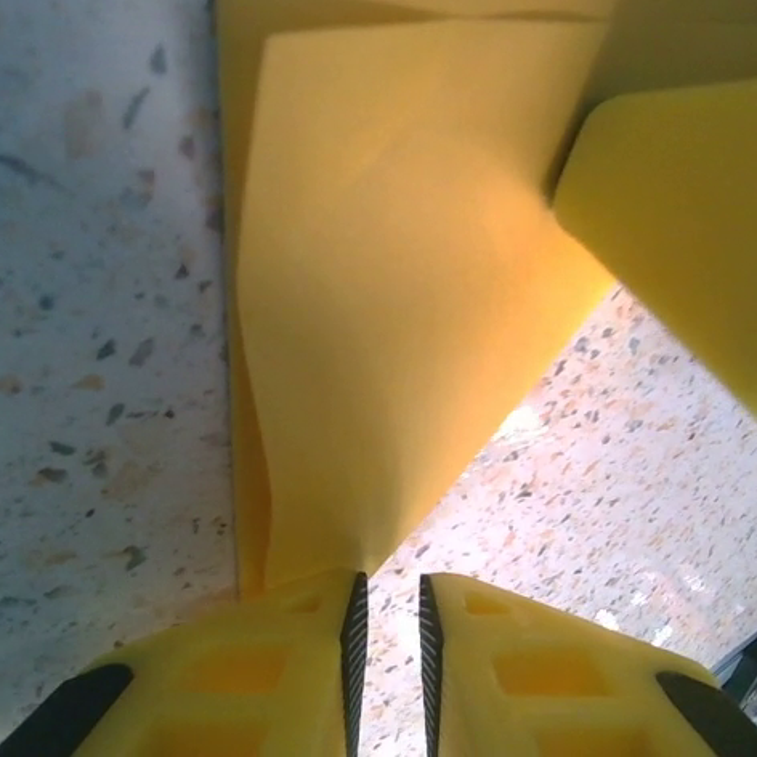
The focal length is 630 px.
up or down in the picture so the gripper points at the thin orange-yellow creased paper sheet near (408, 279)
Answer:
I'd say up.
